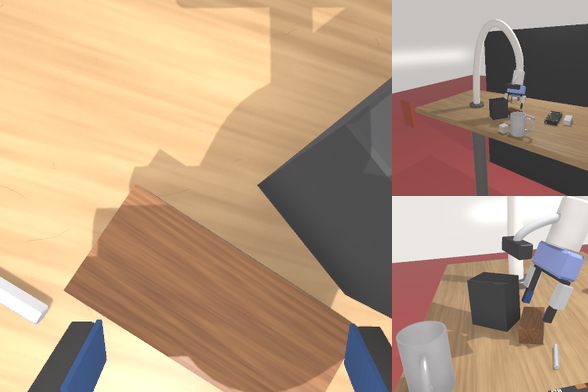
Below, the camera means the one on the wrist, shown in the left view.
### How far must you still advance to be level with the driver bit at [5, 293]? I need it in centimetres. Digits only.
2.7

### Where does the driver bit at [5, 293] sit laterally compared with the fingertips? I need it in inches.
left: 3.3

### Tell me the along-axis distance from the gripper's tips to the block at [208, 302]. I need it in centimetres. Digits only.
1.2

